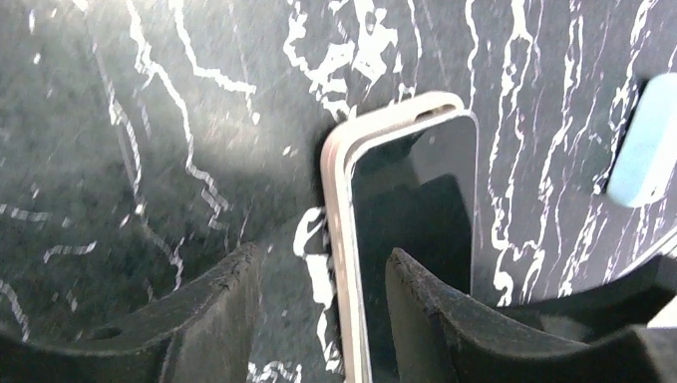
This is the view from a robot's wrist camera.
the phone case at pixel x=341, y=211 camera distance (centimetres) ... 16.5
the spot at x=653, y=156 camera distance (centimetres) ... 33.9
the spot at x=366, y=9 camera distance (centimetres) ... 16.1
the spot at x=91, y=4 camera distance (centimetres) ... 10.8
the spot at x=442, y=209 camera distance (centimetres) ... 20.0
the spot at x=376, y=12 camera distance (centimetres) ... 16.5
